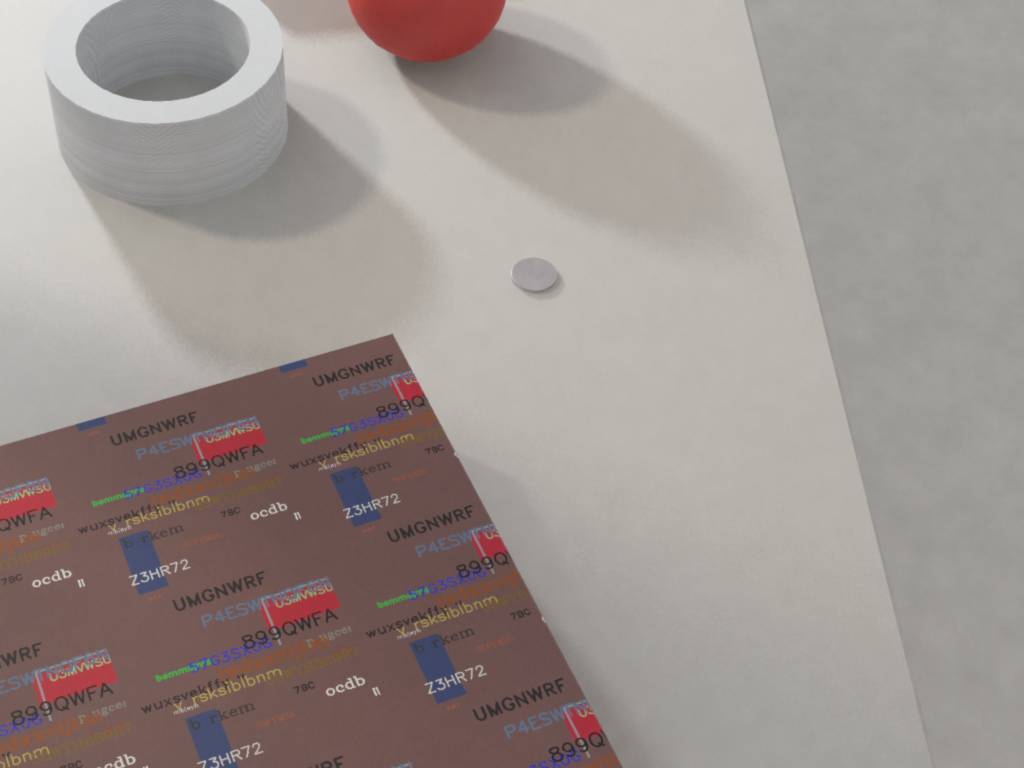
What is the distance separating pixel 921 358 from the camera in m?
1.911

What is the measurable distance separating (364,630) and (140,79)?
36.5cm

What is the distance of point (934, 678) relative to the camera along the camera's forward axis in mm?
1656

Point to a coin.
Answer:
(534, 275)

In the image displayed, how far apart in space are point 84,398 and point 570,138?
259 mm

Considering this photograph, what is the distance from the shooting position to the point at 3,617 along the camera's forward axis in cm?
61.4

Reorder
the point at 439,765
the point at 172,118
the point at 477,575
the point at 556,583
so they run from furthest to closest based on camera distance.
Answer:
1. the point at 172,118
2. the point at 556,583
3. the point at 477,575
4. the point at 439,765

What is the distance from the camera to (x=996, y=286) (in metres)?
1.984

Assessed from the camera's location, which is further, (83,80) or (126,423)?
(83,80)

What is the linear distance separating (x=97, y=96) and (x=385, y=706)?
1.080 feet

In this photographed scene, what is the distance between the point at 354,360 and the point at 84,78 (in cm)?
20.5

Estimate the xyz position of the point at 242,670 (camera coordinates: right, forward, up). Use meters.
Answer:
(-0.087, 0.605, -0.093)

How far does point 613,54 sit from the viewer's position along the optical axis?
35.65 inches

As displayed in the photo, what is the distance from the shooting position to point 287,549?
637 mm

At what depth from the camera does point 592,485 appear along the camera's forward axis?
2.394 feet

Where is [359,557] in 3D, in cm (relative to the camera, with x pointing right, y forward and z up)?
(-5.2, 63.6, -5.9)

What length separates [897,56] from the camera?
2233mm

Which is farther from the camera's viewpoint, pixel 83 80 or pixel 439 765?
pixel 83 80
